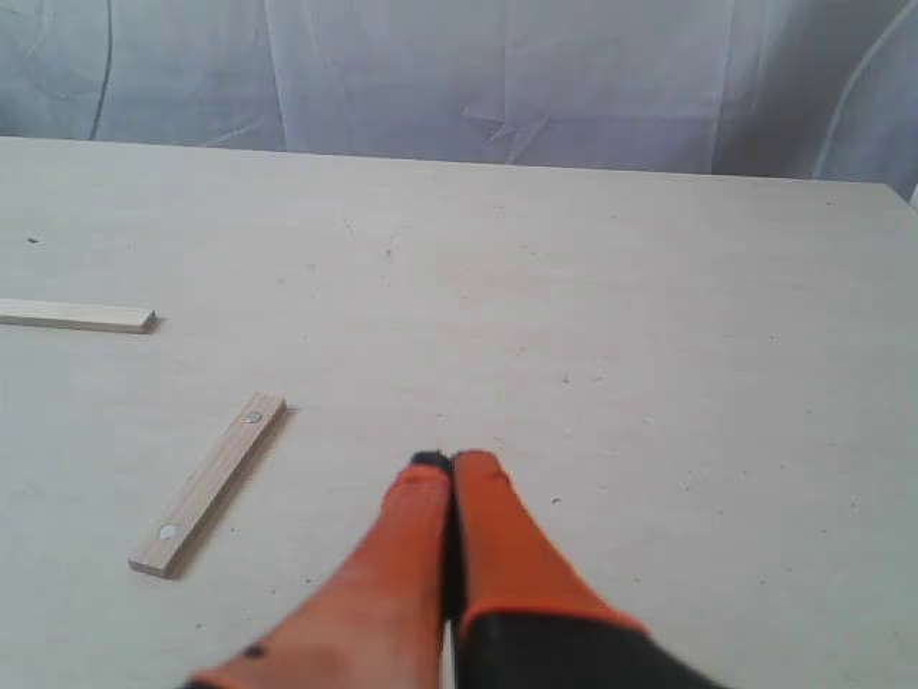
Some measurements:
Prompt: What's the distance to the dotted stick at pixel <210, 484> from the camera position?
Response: Approx. 34.2 centimeters

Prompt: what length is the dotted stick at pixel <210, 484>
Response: Approx. 11.3 centimeters

